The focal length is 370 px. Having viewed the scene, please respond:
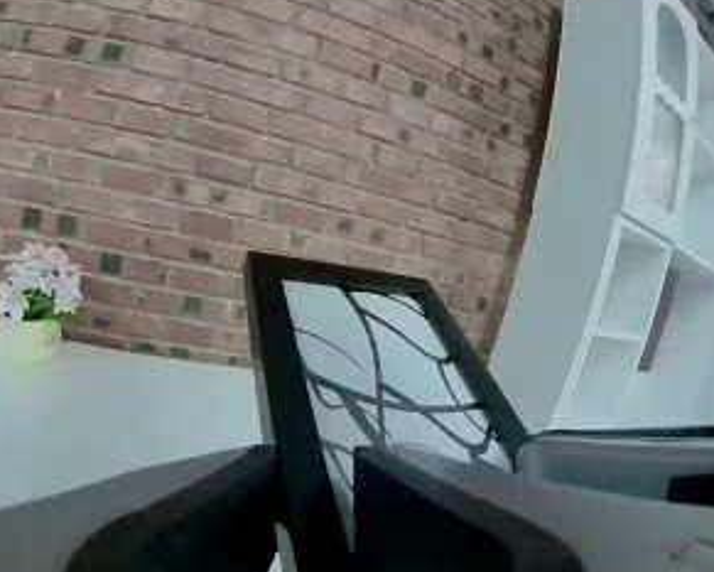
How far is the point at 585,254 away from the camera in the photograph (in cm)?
75.9

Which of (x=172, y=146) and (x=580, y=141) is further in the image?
(x=580, y=141)

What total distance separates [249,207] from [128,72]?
0.36 metres

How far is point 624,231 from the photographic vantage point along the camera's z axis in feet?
2.39

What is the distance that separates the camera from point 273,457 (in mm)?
97

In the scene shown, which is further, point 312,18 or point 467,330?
point 467,330

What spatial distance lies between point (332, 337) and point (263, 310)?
0.094 ft

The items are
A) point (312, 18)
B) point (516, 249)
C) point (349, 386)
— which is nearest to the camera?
point (349, 386)

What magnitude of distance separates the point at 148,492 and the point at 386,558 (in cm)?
6.2

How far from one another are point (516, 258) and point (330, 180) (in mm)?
579

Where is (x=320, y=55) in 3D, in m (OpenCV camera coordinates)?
(-0.068, -0.479, 0.685)

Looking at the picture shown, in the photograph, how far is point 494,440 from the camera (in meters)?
0.14

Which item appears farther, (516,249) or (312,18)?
(516,249)

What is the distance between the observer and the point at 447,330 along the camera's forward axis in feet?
0.54

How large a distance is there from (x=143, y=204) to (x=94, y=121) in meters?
0.19

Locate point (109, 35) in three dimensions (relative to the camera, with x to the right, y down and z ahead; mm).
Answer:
(-460, -479, 522)

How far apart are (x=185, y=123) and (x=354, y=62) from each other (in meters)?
0.38

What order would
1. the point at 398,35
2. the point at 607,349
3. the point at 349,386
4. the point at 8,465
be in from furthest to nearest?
the point at 607,349 → the point at 398,35 → the point at 8,465 → the point at 349,386

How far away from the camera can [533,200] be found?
0.99 metres

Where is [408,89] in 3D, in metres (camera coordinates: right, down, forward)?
(0.124, -0.442, 0.776)

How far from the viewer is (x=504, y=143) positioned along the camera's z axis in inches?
35.68

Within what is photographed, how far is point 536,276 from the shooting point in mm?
873

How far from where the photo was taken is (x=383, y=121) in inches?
30.39
